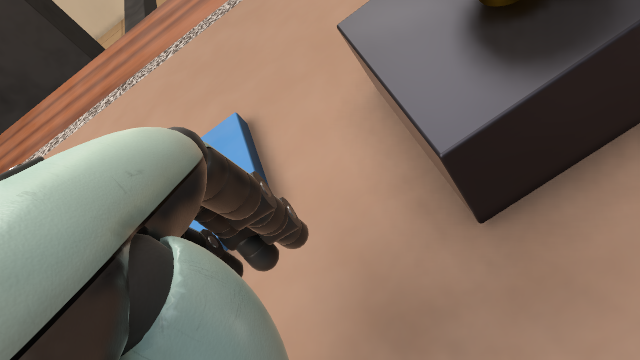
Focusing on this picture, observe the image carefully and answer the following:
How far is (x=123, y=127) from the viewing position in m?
0.567

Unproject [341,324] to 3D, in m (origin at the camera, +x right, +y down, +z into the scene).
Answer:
(0.012, 0.079, 0.277)

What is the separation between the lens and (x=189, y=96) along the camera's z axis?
52.5 centimetres

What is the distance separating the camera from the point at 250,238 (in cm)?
21.2

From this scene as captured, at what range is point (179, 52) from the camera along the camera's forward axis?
604 mm

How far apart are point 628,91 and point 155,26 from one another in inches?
25.95

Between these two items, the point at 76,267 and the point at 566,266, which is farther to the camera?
the point at 566,266

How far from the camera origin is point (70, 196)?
0.080 metres

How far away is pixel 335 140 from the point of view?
36.6 centimetres

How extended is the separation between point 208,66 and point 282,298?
318 mm

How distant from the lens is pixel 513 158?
24.1 centimetres

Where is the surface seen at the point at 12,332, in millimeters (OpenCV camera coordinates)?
(-36, 18, 59)

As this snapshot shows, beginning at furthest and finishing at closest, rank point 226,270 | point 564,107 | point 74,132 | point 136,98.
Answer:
point 74,132, point 136,98, point 564,107, point 226,270

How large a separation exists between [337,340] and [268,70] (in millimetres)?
279

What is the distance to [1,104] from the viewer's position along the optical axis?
91.7cm

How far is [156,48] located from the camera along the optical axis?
68.9 centimetres

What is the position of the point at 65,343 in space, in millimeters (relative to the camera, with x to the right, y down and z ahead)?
(-32, 21, 64)

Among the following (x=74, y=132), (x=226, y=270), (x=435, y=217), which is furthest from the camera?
(x=74, y=132)

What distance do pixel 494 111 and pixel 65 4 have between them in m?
3.715

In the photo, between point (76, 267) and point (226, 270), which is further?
point (226, 270)

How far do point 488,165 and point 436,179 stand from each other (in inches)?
2.39

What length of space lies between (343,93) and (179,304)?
323mm

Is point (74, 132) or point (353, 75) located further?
point (74, 132)
